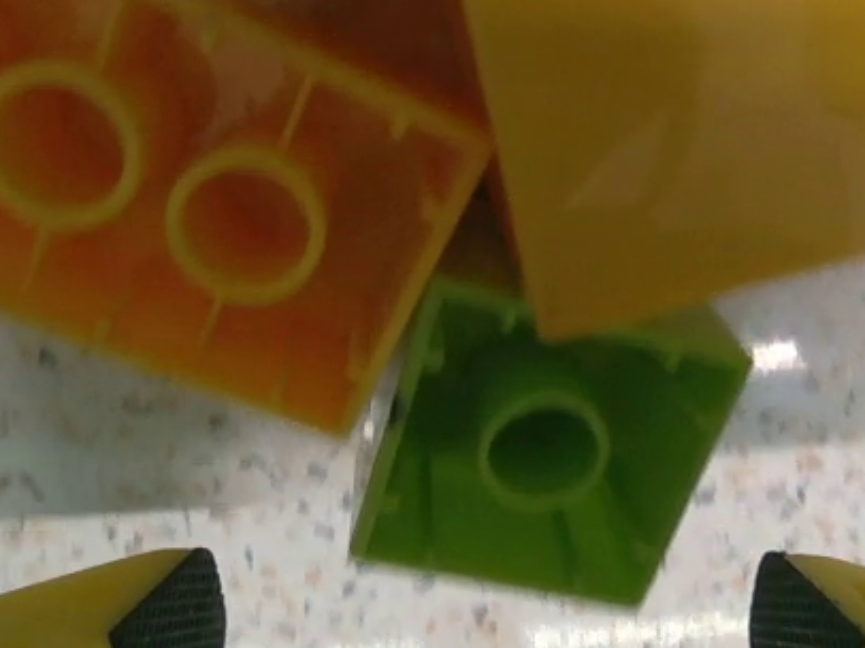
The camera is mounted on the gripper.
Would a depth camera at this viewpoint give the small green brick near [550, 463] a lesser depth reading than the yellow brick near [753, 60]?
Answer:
no
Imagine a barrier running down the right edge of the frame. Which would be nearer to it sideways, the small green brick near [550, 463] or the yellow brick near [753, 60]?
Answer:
the yellow brick
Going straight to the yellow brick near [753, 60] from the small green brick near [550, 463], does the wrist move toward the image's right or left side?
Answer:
right
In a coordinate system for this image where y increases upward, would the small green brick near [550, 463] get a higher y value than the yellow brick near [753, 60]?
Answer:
no
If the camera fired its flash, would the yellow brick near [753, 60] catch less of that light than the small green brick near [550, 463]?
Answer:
no
